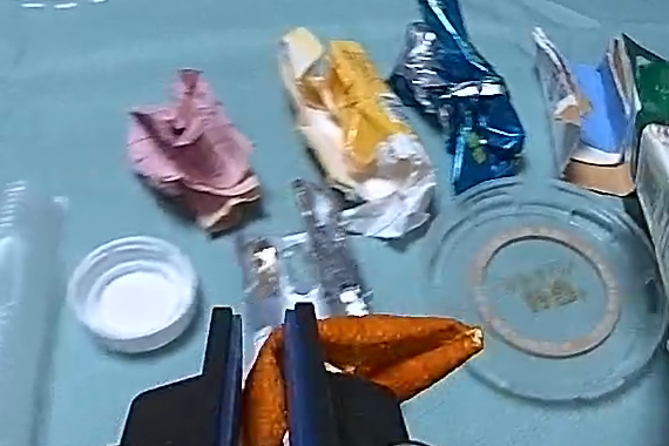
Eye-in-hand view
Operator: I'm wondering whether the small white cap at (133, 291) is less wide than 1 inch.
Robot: No
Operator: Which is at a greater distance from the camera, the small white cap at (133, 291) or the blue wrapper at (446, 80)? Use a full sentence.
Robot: Between the small white cap at (133, 291) and the blue wrapper at (446, 80), the object deeper in the scene is the blue wrapper.
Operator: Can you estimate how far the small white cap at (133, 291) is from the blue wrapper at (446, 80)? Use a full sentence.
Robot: Going straight from the blue wrapper at (446, 80) to the small white cap at (133, 291) covers 5.8 inches.
